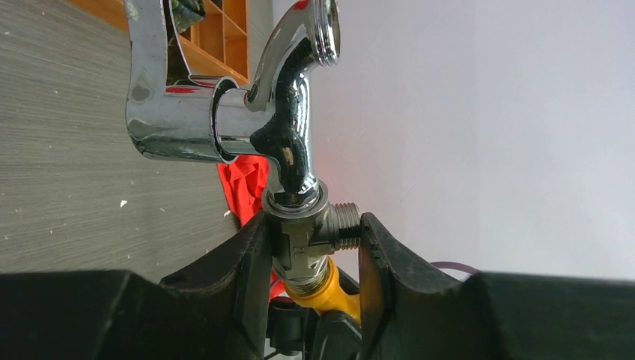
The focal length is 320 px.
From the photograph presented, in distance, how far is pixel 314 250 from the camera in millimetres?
123

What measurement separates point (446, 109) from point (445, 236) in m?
0.312

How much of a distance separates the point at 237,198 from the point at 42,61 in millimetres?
363

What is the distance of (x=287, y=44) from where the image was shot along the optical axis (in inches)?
3.63

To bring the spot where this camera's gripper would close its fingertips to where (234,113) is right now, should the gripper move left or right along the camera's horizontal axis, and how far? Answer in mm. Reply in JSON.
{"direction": "left", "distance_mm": 24}

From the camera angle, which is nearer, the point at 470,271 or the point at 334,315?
the point at 334,315

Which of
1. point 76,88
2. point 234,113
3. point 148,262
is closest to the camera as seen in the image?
point 234,113

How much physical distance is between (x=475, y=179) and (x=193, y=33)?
67.4cm

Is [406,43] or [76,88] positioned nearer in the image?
[76,88]

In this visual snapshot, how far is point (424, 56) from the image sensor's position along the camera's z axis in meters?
0.788

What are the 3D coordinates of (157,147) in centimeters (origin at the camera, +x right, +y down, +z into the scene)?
(-5.6, -1.2, 11.3)

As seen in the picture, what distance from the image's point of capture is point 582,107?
715 mm

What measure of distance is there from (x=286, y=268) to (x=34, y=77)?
0.312 meters

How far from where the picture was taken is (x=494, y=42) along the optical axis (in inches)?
29.50

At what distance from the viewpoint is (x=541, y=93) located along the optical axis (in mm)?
732

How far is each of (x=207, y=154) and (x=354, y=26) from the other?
823mm

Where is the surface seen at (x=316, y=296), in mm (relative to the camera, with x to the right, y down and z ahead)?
(0, 52, 147)

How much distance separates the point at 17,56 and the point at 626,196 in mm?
1041

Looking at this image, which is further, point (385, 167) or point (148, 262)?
point (385, 167)

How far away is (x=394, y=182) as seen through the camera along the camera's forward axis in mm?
821

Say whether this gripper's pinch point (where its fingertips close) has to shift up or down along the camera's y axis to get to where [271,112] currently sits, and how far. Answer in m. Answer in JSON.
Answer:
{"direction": "up", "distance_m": 0.039}

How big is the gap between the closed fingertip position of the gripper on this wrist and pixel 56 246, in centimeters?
28.3

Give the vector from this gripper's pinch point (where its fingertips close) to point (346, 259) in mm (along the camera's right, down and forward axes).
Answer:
(78, 184, 691)

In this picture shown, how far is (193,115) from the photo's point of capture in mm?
104

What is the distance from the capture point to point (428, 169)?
31.49 inches

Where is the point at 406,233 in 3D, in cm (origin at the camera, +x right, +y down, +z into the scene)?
(22.6, 13.1, 82.2)

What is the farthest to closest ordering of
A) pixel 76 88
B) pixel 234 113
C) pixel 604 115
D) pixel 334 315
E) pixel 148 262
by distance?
pixel 604 115, pixel 148 262, pixel 76 88, pixel 334 315, pixel 234 113
